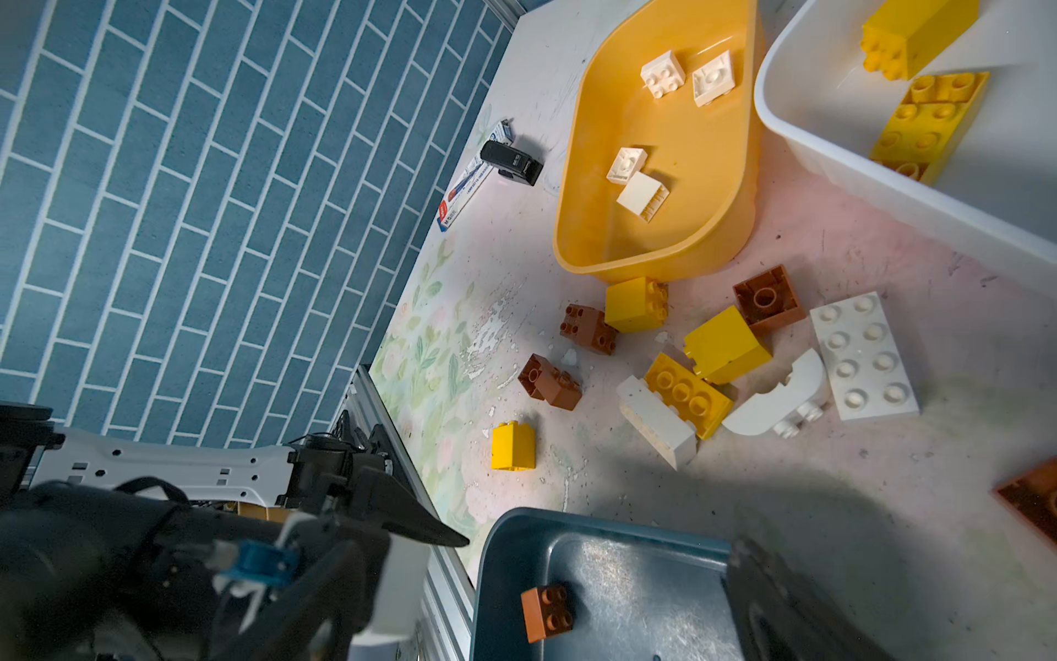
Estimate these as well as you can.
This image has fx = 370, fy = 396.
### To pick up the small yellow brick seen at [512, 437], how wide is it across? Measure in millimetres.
43 millimetres

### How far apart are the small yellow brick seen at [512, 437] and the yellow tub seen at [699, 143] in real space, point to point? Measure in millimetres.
308 millimetres

